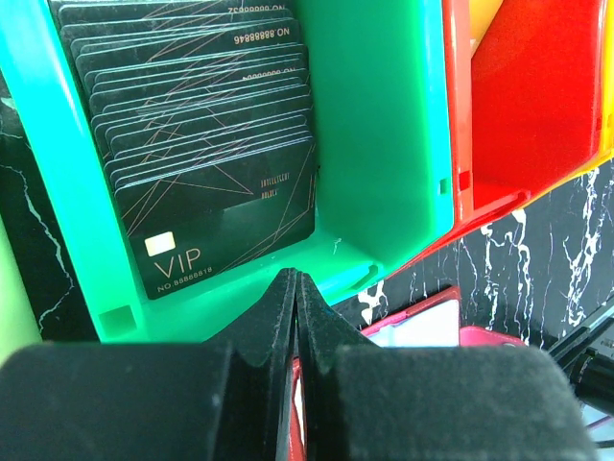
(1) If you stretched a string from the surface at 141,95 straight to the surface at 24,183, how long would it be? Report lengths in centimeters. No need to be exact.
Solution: 5 cm.
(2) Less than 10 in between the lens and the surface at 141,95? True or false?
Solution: True.
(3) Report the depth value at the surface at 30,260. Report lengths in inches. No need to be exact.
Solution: 5 in.
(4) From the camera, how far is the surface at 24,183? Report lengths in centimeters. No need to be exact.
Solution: 13 cm.
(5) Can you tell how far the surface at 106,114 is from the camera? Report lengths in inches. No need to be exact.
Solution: 5 in.
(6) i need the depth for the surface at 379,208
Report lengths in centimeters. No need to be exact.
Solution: 16 cm.
